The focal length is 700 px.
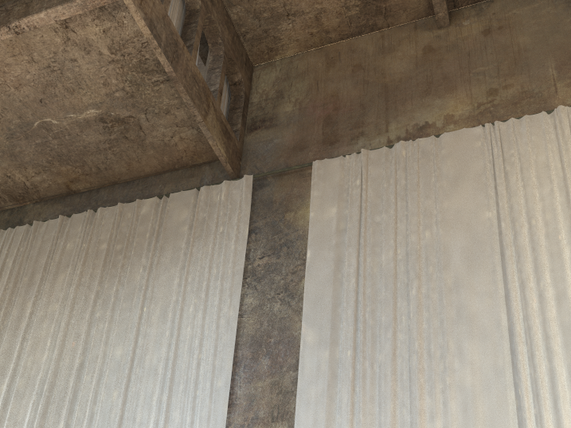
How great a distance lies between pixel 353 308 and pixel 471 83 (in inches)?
165

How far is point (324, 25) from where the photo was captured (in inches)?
494

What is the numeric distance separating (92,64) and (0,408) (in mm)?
5273

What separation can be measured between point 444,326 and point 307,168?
3787 mm

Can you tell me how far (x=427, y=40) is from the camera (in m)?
12.0

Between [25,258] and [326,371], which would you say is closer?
[326,371]

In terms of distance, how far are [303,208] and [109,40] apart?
3.65 meters

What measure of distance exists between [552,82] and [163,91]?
561 centimetres

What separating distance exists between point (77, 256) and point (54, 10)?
396 centimetres

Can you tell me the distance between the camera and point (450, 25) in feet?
39.4

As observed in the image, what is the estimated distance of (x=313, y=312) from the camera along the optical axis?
914cm

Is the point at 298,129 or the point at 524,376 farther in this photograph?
the point at 298,129

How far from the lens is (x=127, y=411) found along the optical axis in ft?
30.2

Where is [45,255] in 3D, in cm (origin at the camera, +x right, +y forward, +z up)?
(-409, 1180, -70)

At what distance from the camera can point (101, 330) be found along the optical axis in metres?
10.3

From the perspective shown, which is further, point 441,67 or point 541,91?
point 441,67

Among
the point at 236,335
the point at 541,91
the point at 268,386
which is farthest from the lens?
the point at 541,91

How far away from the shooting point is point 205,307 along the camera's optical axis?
984cm

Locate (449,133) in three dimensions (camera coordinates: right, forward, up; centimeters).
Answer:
(230, 1030, 111)

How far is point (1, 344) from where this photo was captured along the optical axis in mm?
10915

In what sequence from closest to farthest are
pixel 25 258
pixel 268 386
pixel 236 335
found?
pixel 268 386
pixel 236 335
pixel 25 258

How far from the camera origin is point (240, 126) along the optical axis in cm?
1204

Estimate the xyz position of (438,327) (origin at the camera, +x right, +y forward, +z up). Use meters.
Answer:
(1.84, 8.41, -1.36)
